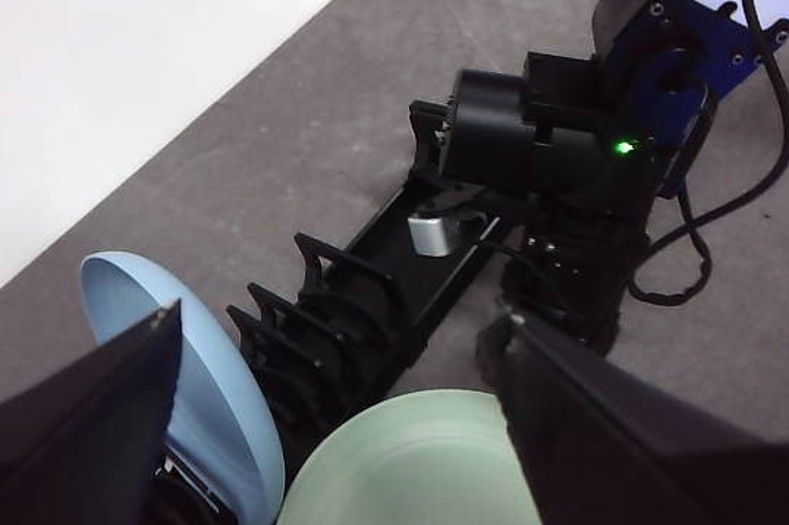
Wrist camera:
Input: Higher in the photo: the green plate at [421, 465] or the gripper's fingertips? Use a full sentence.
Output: The gripper's fingertips are higher in the photo.
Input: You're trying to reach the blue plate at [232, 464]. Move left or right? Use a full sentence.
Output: Measured against the claw, the blue plate at [232, 464] lies left.
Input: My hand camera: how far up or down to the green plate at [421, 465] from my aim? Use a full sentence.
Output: In the gripper's frame, the green plate at [421, 465] sits relative to its pointing line, up or down, at 25.5 cm down.
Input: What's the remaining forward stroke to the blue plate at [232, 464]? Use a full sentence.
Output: The gripper's remaining advance to be level with the blue plate at [232, 464] is 23.8 cm.
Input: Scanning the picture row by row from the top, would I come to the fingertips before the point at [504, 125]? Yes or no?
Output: No.
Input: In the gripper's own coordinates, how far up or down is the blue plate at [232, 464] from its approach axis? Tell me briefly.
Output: You'd move 25.7 cm down.
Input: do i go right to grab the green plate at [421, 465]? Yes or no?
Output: Yes.
